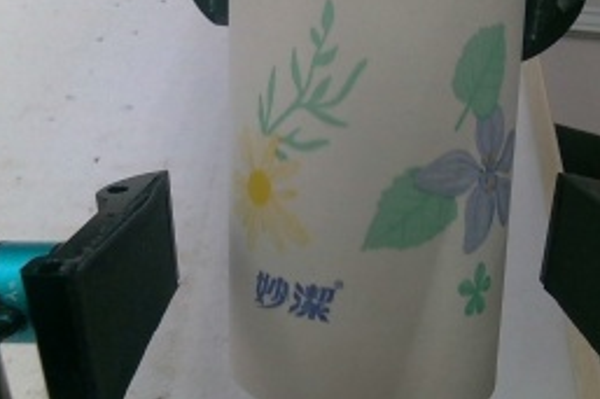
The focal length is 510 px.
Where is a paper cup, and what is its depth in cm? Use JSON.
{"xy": [379, 1], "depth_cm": 7.5}
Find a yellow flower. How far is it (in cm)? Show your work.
Location: (269, 220)
Endpoints: (260, 139), (274, 243)
Size in the image = sqrt((274 - 260)**2 + (243 - 139)**2) = 105 px
True size ~ 1.7 cm
Depth = focal length * true size / size in the image = 510 * 1.7 / 105 = 8.3 cm
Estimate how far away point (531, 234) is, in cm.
20.4
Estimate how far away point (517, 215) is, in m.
0.208
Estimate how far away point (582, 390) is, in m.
0.173
